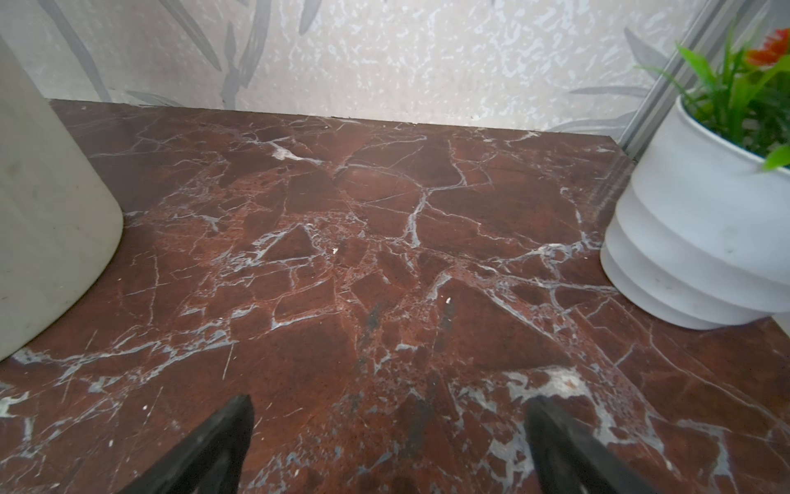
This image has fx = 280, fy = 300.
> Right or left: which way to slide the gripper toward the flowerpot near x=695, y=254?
Right.
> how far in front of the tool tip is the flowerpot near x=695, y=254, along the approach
Around 8.2 centimeters.
